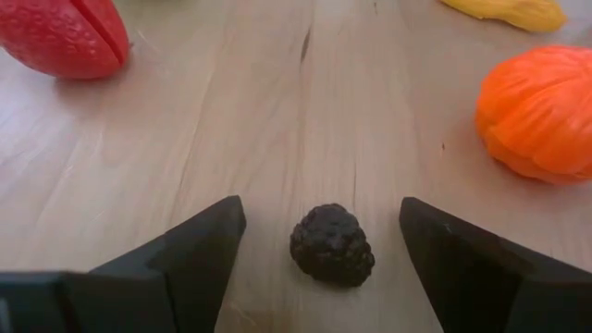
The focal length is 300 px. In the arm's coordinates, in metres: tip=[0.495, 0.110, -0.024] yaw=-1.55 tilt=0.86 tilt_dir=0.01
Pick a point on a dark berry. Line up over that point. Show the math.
Dark berry: pixel (332, 244)
Spot straight below the gripper: (324, 215)
Gap right in the image ≈ 0.001 m
Gap up in the image ≈ -0.014 m
Image right, in the arm's axes = (cos(yaw), sin(yaw)) = (cos(-1.55), sin(-1.55)) = (0.021, -1.000)
Image up, in the arm's axes = (-sin(yaw), cos(yaw)) = (1.000, 0.021)
Move = gap right · image right + gap up · image up = 0.001 · (0.021, -1.000) + (-0.014) · (1.000, 0.021) = (-0.014, -0.001) m
Goal = tip + move = (0.495, 0.110) + (-0.014, -0.001) = (0.481, 0.109) m
Distance to move = √((-0.014)² + (-0.001)²) = 0.014 m
Lined up before the move (within 0.02 m)? 0.014 < 0.02, so yes
